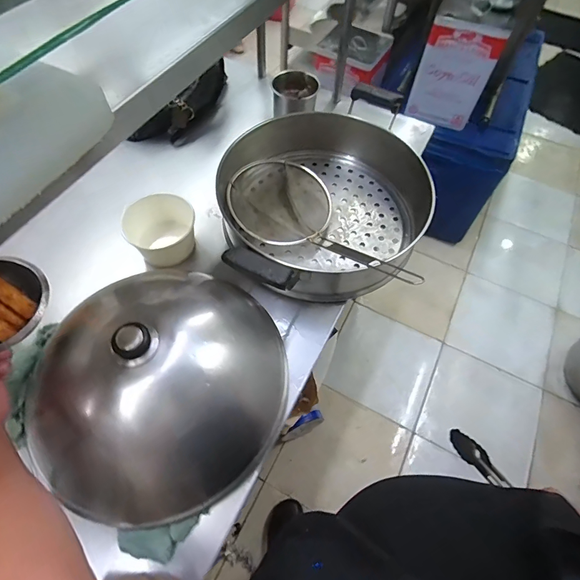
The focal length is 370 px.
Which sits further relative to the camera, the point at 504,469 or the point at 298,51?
the point at 298,51

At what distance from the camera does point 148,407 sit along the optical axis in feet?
1.777

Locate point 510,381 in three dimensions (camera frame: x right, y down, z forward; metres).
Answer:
(0.927, 0.380, 1.606)

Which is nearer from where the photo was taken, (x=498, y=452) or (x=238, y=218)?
(x=238, y=218)

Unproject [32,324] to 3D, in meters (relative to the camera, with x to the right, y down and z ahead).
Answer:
(-0.352, 0.047, 0.502)

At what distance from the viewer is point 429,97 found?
142.6 centimetres

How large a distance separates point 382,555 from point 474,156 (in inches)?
62.94

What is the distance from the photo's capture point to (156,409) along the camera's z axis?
0.548m

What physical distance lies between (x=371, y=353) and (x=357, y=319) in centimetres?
15.7

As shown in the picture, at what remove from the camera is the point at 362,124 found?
2.747 ft

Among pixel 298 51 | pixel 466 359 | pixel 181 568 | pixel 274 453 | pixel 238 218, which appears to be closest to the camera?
pixel 181 568

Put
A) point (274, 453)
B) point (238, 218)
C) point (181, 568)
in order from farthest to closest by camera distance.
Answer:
point (274, 453), point (238, 218), point (181, 568)

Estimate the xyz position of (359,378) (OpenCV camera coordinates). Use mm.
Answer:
(290, 369, 1588)

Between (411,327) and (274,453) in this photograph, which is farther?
(411,327)

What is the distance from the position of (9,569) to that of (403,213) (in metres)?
0.818

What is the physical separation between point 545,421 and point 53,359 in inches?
67.78

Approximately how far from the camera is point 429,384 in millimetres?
1581

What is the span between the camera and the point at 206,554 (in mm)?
530

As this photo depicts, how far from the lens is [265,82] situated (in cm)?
110.4

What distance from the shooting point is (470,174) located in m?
1.601

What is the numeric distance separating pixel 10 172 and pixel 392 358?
5.064ft

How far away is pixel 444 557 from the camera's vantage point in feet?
0.897

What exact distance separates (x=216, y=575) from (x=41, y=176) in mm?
1380
